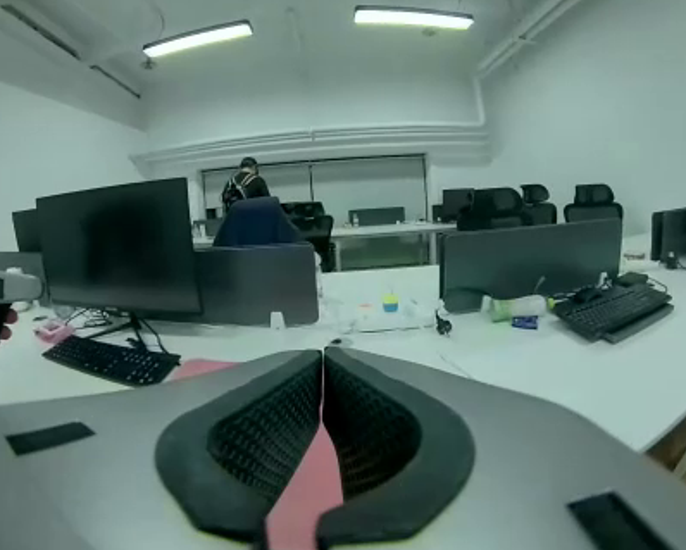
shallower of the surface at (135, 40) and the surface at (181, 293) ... the surface at (181, 293)
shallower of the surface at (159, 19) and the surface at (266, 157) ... the surface at (159, 19)
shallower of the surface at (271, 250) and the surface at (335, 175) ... the surface at (271, 250)
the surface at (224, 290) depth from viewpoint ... 0.75m
